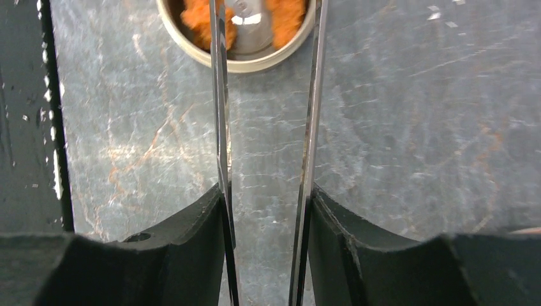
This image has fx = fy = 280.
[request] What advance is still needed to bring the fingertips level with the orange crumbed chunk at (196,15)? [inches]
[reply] approx. 4.6 inches
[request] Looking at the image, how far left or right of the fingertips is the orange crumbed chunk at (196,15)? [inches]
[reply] left by 2.0 inches
